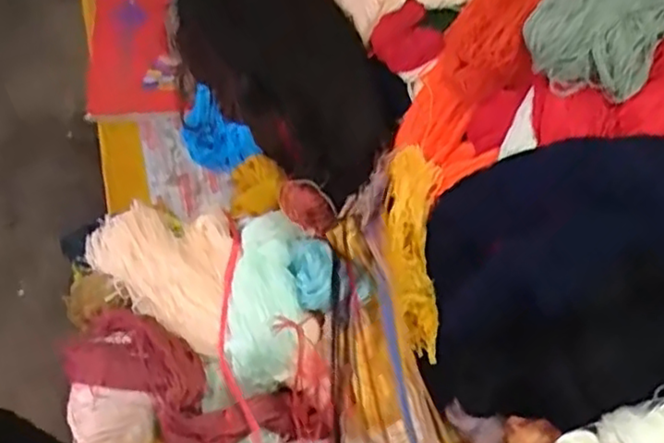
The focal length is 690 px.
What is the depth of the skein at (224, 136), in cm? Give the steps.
Endpoints: (195, 87), (260, 153)
Physical size ≈ 13.1 cm
Apparent size = √((260 - 195)² + (153 - 87)²) = 93 px
Depth = focal length · physical size / apparent size = 690 · 13.1 / 93 = 97.2 cm
